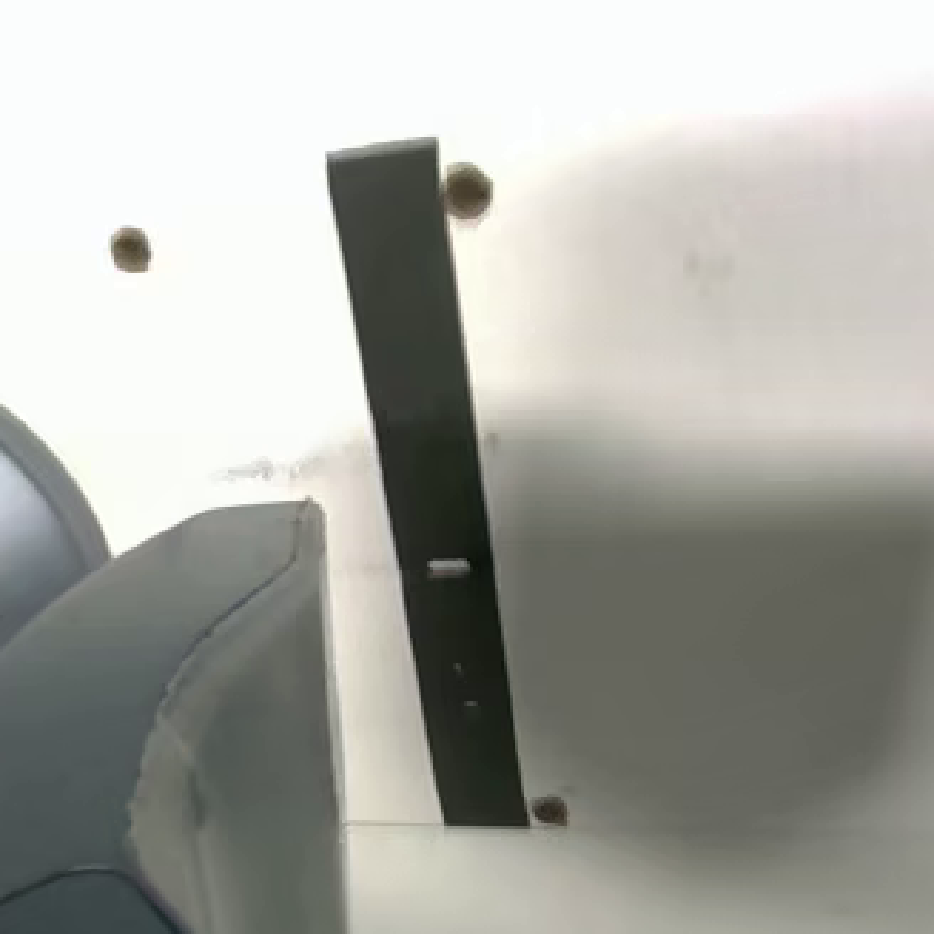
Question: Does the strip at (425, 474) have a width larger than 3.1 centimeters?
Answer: no

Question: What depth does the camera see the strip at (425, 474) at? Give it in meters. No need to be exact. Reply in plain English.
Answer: The estimated depth of the strip at (425, 474) from the camera is 0.22 meters.

